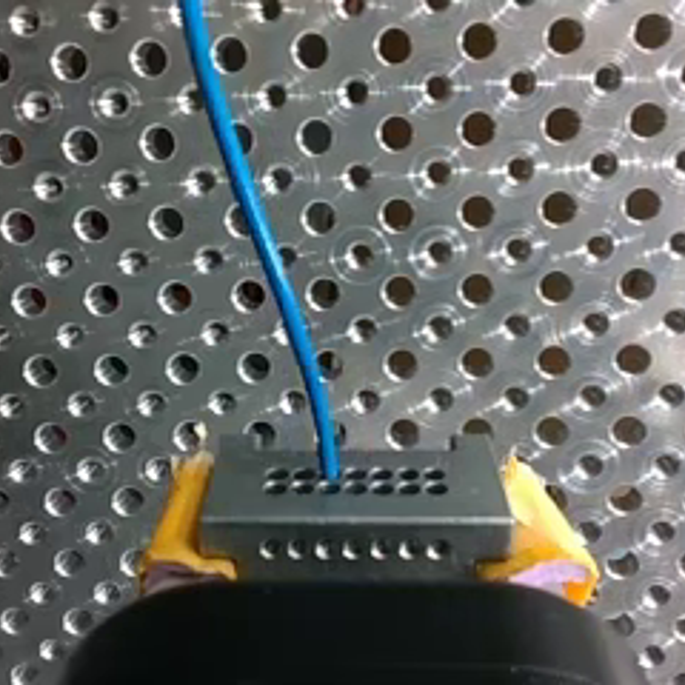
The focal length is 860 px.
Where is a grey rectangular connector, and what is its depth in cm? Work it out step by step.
Location: (401, 520)
Edges: (204, 508), (509, 508)
Size in the image = 509 - 204 = 305 px
Physical size ≈ 4.0 cm
Distance = focal length · physical size / size in the image = 860 · 4.0 / 305 = 11.3 cm
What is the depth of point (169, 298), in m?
0.23
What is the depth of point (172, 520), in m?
0.12
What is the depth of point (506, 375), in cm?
22.9
